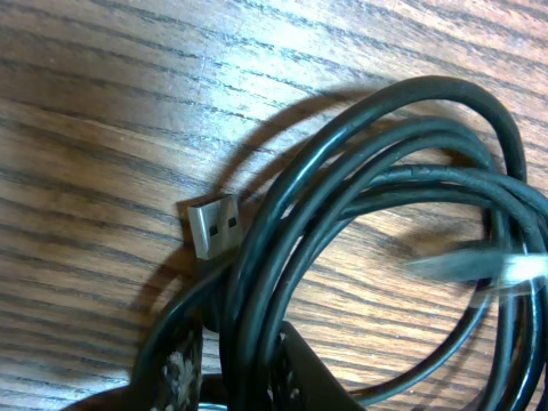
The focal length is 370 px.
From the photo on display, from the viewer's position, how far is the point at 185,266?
0.091m

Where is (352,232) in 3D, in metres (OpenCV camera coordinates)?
(0.021, 0.007, 0.106)

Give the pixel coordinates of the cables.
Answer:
(403, 199)

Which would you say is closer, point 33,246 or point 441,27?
point 33,246

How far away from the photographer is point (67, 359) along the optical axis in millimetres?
85

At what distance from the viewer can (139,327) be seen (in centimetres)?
9.0

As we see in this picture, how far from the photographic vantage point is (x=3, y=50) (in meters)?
0.068

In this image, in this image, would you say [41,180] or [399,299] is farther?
[399,299]

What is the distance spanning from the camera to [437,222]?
0.382 ft

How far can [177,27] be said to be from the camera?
7.9 centimetres

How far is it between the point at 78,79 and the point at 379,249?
8.9cm

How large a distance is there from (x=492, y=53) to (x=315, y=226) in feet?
0.248

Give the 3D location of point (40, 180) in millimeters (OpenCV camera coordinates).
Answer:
(-50, -5, 75)

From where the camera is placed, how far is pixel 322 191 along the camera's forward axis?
0.271 ft

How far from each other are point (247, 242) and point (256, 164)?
2.0cm

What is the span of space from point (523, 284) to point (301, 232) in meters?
0.084

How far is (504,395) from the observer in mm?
140
